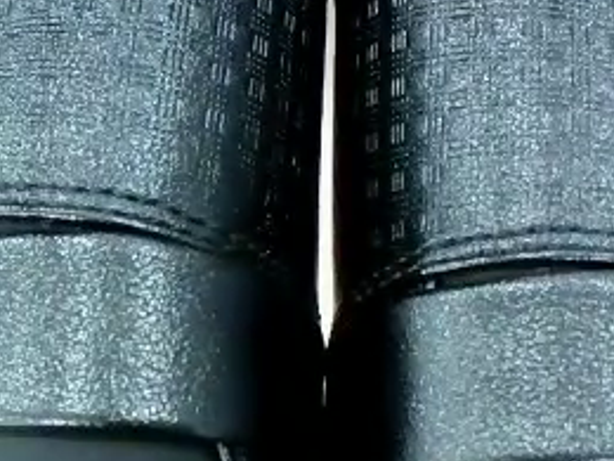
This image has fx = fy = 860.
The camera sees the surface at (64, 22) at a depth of 0.111 m.
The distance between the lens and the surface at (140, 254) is 0.104 m.
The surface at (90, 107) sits 0.110 m from the camera.
